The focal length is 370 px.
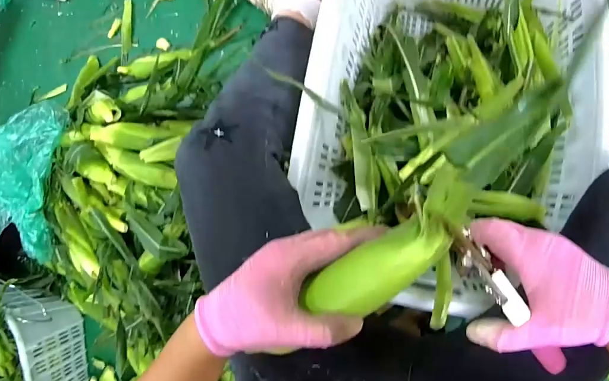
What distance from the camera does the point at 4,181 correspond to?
2.600ft

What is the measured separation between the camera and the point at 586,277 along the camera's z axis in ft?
0.63

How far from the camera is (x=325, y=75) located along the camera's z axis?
1.575 ft

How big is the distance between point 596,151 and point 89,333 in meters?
1.30

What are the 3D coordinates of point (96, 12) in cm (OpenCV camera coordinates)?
(-66.9, -57.2, 93.4)

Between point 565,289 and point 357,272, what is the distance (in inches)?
5.91

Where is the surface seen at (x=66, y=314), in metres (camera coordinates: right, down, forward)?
(-0.704, 0.363, 0.865)

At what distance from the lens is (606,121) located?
0.36 m

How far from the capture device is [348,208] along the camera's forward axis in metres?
0.60

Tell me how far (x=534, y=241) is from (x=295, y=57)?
44.6cm

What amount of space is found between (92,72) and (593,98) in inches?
44.18

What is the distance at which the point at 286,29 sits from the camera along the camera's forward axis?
0.61 m

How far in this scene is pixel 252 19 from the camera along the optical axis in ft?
2.67

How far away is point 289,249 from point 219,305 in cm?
7.0

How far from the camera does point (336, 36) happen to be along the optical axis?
479 millimetres

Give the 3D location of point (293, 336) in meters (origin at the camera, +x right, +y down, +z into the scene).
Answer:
(-0.008, 0.105, 0.249)

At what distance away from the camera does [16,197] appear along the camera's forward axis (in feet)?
2.71
